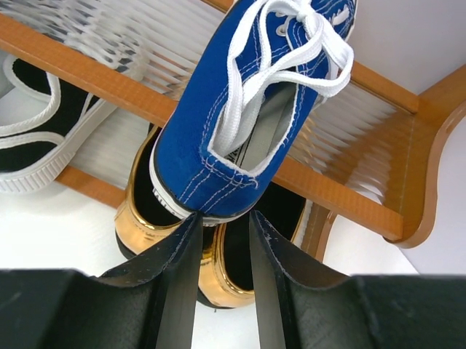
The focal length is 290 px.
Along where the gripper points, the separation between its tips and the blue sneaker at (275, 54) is 5.1 centimeters.
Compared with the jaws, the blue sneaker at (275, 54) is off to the right.
